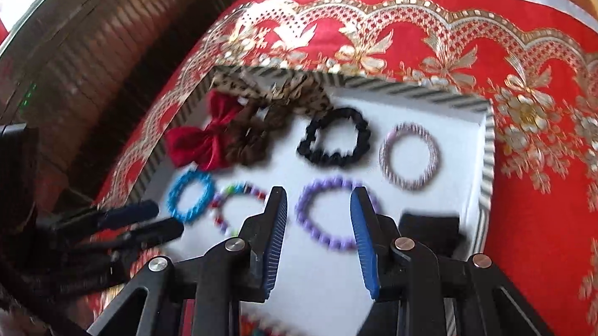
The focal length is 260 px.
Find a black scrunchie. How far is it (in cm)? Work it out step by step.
Location: (317, 156)
Endpoints: (306, 136), (369, 138)
Size in the image = √((369 − 306)² + (138 − 136)²) = 63 px
Actual size ≈ 6.0 cm
Depth = focal length × actual size / size in the image = 260 × 6.0 / 63 = 24.8 cm
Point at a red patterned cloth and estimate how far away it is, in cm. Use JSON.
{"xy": [464, 25], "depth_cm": 26.2}
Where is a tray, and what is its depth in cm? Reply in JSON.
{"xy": [320, 302], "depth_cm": 16.9}
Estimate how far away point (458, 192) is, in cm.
18.9
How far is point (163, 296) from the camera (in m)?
0.052
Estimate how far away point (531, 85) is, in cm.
21.9
